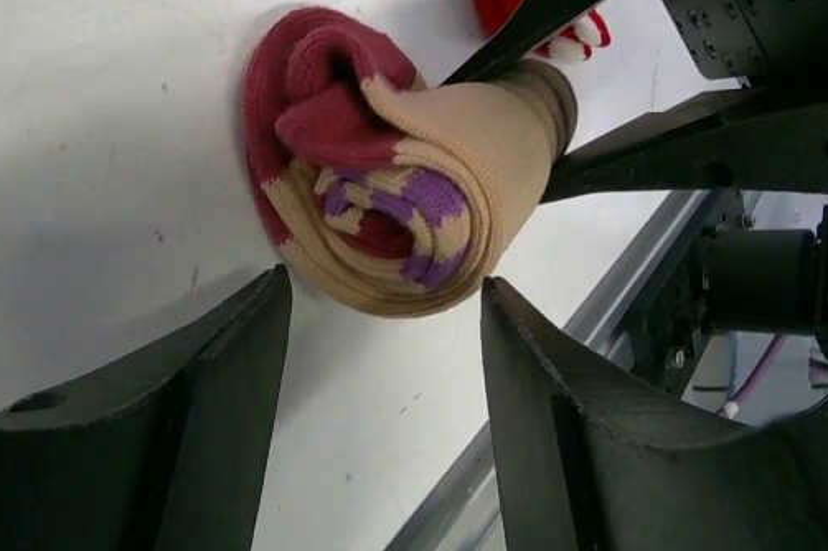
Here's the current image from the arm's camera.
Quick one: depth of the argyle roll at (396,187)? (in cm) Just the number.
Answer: 14.8
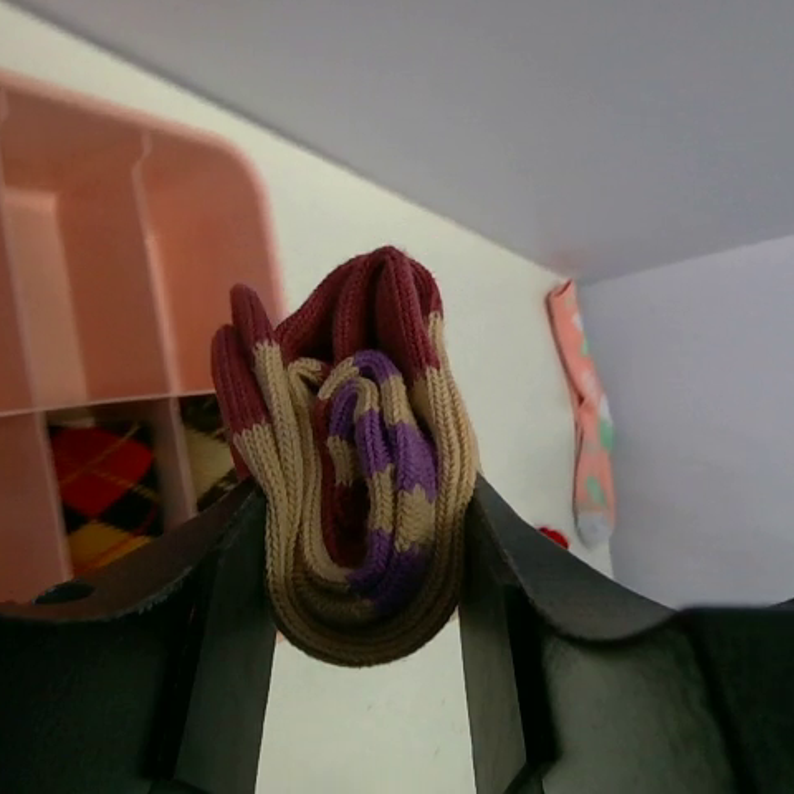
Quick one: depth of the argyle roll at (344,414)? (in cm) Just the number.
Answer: 12.5
